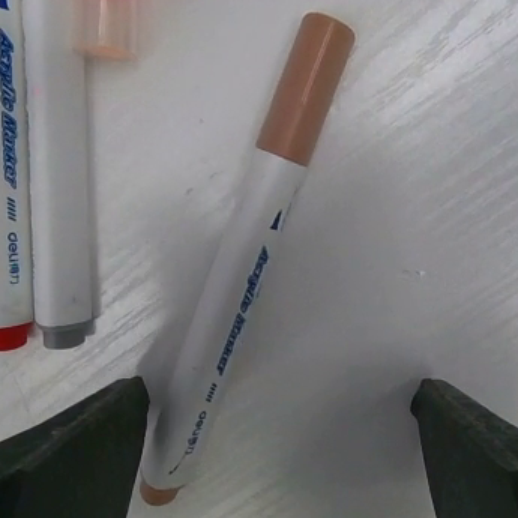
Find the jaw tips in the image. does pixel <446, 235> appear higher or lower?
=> higher
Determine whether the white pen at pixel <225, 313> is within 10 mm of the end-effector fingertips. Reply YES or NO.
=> NO
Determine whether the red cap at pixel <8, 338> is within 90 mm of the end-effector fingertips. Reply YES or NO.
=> YES
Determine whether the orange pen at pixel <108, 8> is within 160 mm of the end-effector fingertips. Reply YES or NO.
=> YES
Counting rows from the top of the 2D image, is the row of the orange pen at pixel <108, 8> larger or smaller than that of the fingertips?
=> smaller
